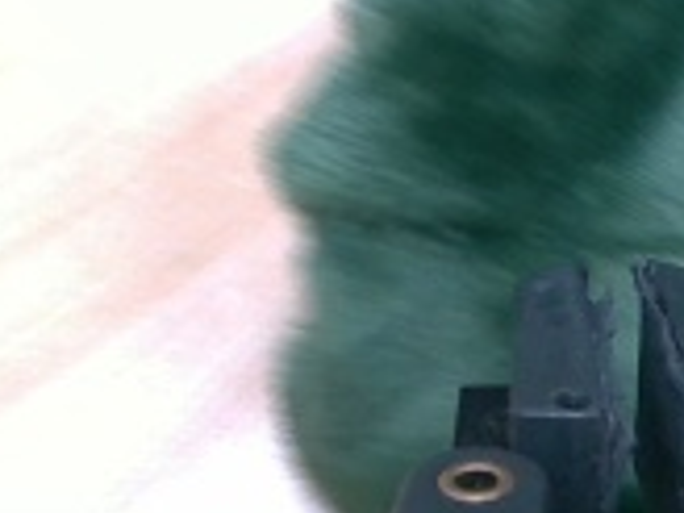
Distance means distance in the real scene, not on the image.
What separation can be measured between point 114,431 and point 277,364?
0.03 meters

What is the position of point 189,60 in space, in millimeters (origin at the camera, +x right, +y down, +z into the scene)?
(-28, -38, 185)

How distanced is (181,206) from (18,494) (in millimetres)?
54

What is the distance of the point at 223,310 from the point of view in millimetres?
160

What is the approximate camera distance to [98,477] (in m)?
0.15

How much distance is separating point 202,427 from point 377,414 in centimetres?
4.8

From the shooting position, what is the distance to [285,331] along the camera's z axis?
157 mm

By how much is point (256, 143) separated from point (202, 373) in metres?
0.04

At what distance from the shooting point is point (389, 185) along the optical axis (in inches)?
4.66

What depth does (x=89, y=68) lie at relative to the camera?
185mm

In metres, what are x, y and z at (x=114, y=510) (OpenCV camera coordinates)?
(-0.034, 0.039, 0.146)

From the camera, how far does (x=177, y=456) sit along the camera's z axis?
149mm

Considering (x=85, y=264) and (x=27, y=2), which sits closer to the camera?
(x=85, y=264)

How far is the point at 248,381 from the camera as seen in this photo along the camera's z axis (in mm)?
154

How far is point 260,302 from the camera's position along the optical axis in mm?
160

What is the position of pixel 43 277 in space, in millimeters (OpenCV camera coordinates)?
(-49, 4, 165)

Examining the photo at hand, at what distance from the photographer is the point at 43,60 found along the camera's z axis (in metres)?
0.19
